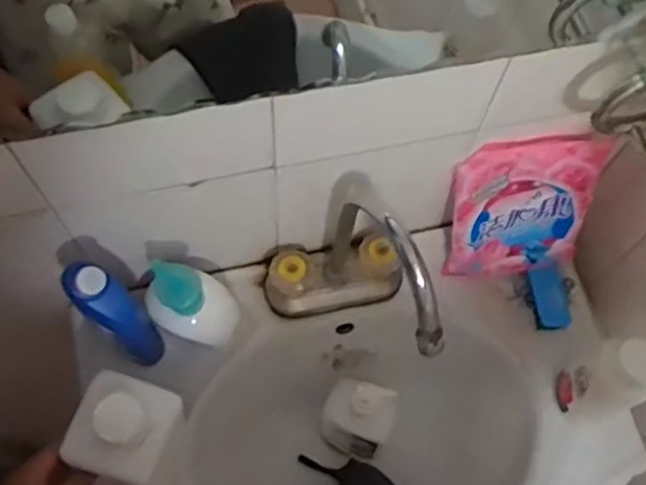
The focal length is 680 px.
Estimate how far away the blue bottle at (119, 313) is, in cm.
67.6
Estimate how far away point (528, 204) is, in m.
0.757
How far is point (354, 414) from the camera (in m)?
0.804
